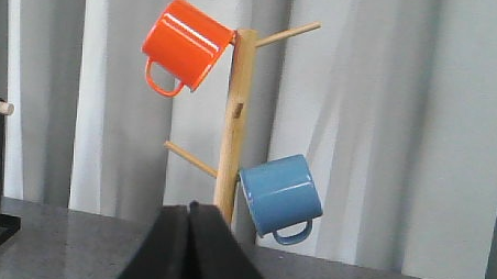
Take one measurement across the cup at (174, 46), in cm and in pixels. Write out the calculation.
Actual size ≈ 6.7 cm
Endpoints: (151, 31), (209, 70)
Size in the image = √((209 − 151)² + (70 − 31)²) = 70 px
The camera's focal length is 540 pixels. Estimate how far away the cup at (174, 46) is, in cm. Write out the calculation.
Distance from the camera = focal length × actual size ÷ size in the image = 540 × 6.7 ÷ 70 = 51.7 cm
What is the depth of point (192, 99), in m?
0.709
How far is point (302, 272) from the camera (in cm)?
65.9
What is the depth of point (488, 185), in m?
0.631
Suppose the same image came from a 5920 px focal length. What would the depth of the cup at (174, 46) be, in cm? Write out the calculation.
Distance from the camera = focal length × actual size ÷ size in the image = 5920 × 6.7 ÷ 70 = 566.6 cm
